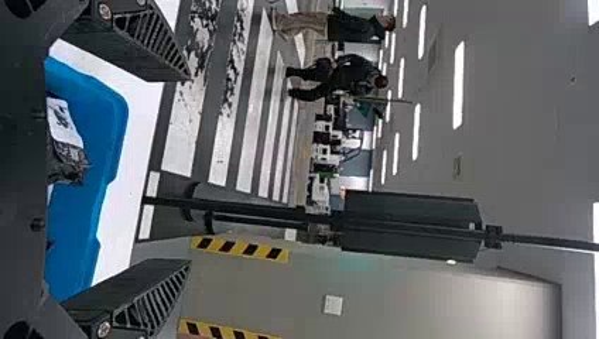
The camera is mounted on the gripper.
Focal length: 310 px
* **sensor-to-spot at 260,151 distance:** 4.28 m
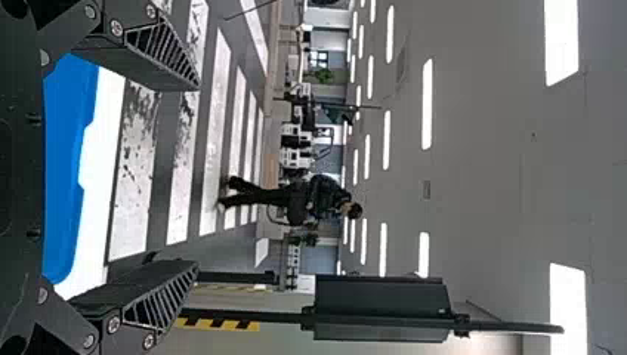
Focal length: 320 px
* **sensor-to-spot at 389,255 distance:** 6.09 m
